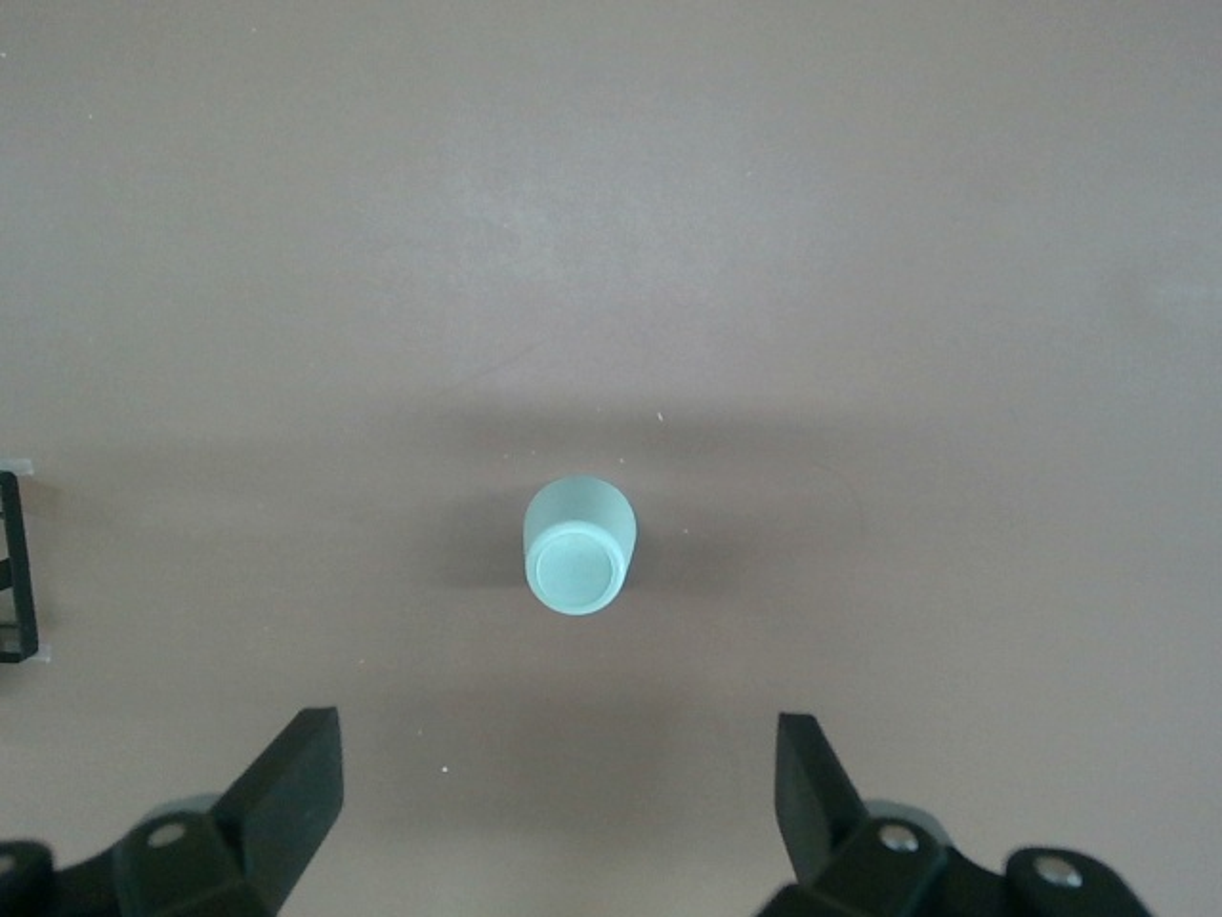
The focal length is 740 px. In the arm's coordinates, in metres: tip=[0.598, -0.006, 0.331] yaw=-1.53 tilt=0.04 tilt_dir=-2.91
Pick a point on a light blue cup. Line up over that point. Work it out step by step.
Light blue cup: at (579, 530)
Where the gripper would land: (590, 471)
Gap right in the picture ≈ -0.006 m
Gap up in the picture ≈ -0.019 m
Picture right, in the arm's axes = (cos(yaw), sin(yaw)) = (cos(-1.53), sin(-1.53)) = (0.041, -0.999)
Picture up, in the arm's axes = (-sin(yaw), cos(yaw)) = (0.999, 0.041)
Move = gap right × picture right + gap up × picture up = -0.006 × (0.041, -0.999) + (-0.019) × (0.999, 0.041) = (-0.019, 0.005) m
Goal = tip + move = (0.598, -0.006) + (-0.019, 0.005) = (0.579, -0.001) m
Distance to move = √((-0.019)² + 0.005²) = 0.01965 m
Lined up already (within 0.02 m)? 0.01965 < 0.02, so yes
